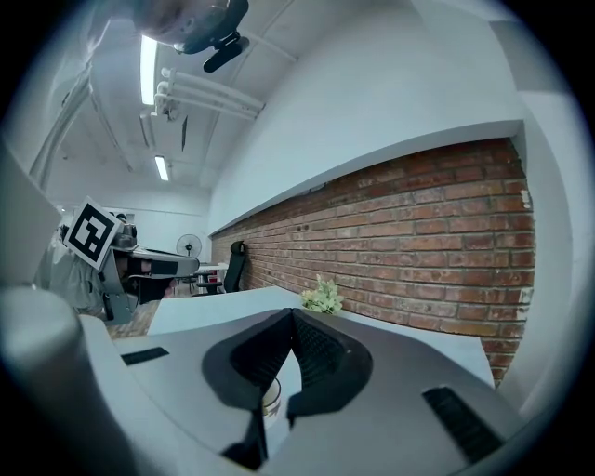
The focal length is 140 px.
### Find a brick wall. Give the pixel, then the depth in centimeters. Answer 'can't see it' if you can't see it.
418,243, 42 cm

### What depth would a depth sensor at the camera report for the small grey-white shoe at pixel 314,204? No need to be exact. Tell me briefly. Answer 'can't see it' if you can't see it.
can't see it

